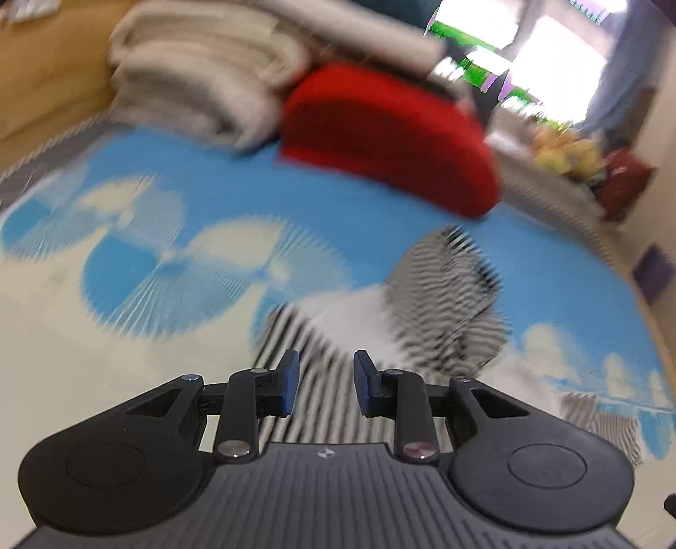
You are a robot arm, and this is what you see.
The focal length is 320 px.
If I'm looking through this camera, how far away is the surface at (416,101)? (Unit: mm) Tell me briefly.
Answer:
Maybe 612 millimetres.
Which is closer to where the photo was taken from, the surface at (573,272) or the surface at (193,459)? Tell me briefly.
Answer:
It looks like the surface at (193,459) is nearer.
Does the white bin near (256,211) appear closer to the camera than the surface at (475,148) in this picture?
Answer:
I can't find the white bin in this picture.
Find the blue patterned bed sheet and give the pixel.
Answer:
(178,270)
